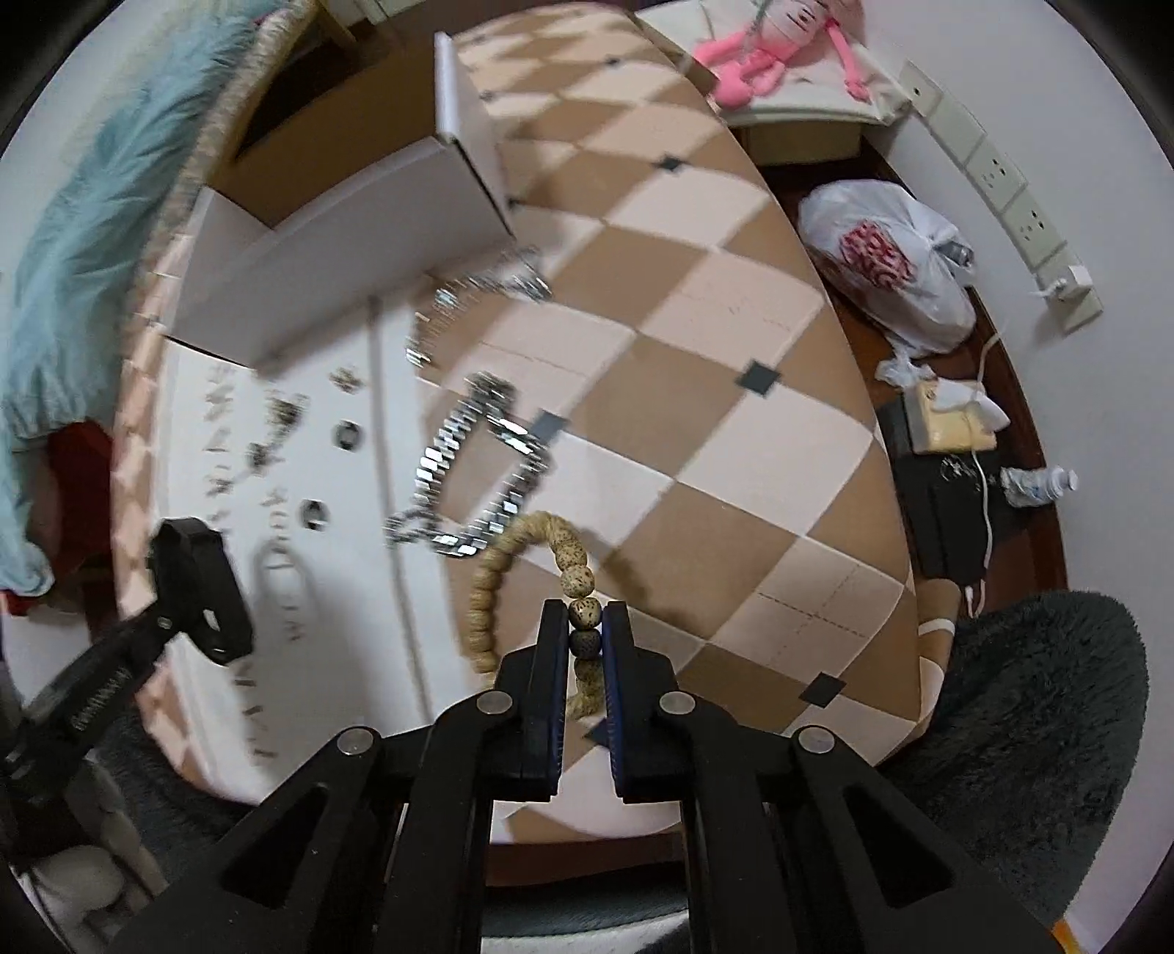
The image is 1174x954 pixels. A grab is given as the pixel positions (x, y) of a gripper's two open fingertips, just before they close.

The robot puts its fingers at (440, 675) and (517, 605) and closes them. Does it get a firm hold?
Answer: No

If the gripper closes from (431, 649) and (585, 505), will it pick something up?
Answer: Yes

